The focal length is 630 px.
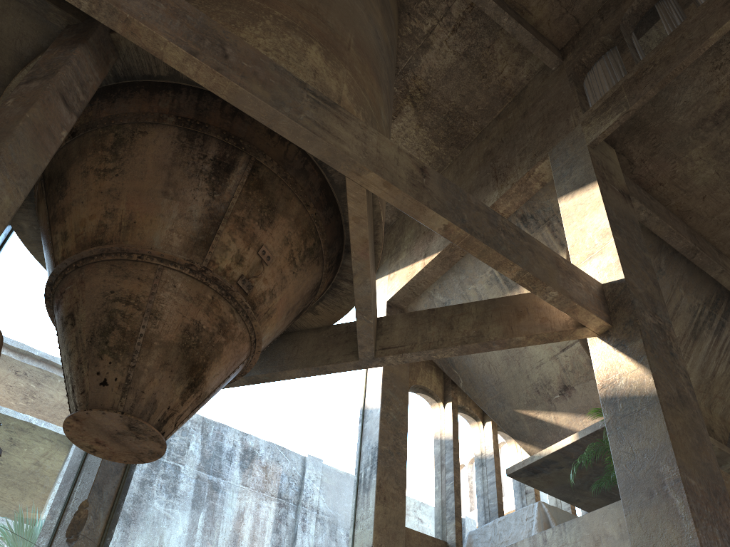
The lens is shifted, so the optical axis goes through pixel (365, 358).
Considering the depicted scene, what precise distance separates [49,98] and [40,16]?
1434 mm

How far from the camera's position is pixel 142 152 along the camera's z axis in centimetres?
539

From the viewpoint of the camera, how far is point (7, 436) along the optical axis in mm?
39230

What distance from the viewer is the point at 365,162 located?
5381 millimetres

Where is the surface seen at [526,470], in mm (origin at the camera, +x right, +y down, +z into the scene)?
(2590, 1803, 10047)

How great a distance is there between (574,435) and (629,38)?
5.81 meters

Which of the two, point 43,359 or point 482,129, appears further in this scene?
point 43,359

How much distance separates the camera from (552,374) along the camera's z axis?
1000cm

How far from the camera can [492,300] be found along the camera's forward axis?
24.1 feet

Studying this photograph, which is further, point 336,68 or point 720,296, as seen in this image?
point 720,296

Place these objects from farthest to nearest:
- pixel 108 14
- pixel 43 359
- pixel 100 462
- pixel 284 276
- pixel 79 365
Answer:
pixel 43 359, pixel 100 462, pixel 284 276, pixel 79 365, pixel 108 14

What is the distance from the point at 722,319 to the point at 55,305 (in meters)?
10.6

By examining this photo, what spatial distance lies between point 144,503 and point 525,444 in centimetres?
3996

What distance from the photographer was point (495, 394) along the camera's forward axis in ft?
35.4

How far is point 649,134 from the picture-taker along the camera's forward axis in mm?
8862

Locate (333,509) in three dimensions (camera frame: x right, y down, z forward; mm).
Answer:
(-2742, 13104, 54151)

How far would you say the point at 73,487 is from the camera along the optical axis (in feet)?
24.0

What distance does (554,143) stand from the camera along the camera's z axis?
9.16 meters

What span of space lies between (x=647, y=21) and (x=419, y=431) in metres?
22.3

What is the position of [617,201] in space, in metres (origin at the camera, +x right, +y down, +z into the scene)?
(3.21, -1.99, 7.96)

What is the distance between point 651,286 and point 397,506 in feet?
15.5

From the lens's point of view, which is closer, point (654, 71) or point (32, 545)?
point (654, 71)

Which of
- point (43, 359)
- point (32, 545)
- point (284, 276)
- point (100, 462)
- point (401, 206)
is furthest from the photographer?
point (43, 359)
